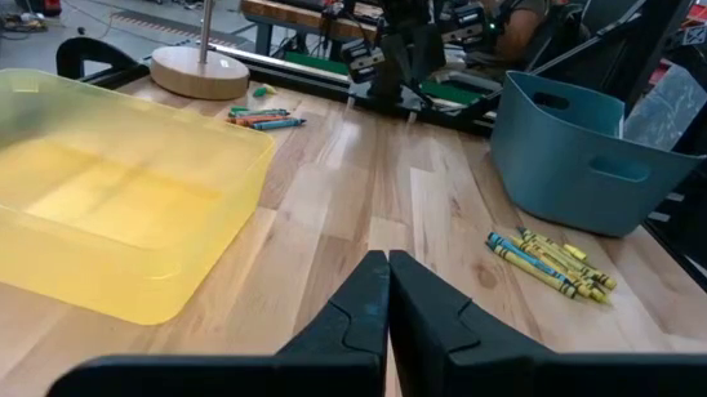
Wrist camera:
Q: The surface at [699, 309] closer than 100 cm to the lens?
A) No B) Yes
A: B
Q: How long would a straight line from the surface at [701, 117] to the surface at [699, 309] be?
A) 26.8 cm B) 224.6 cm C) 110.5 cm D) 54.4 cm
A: B
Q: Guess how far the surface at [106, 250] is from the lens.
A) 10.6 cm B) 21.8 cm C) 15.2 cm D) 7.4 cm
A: B
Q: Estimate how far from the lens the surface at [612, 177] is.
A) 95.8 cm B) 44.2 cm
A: B
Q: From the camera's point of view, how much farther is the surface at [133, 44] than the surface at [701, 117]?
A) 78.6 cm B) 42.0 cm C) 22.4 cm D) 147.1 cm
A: D
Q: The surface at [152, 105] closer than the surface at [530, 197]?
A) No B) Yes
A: B
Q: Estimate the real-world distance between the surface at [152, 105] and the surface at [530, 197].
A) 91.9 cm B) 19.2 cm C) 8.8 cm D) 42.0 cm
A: D
